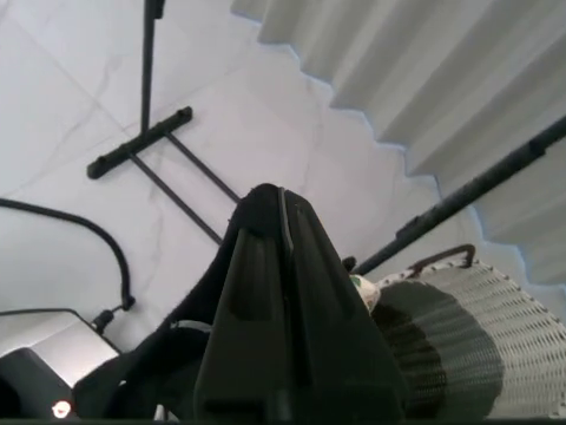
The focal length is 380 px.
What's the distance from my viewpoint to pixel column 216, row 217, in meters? 1.147
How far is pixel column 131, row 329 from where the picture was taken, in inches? 36.2
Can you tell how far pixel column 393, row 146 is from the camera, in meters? 1.539
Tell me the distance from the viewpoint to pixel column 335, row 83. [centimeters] 153.5
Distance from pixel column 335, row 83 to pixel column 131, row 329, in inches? 45.9
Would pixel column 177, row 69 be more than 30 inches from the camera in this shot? yes
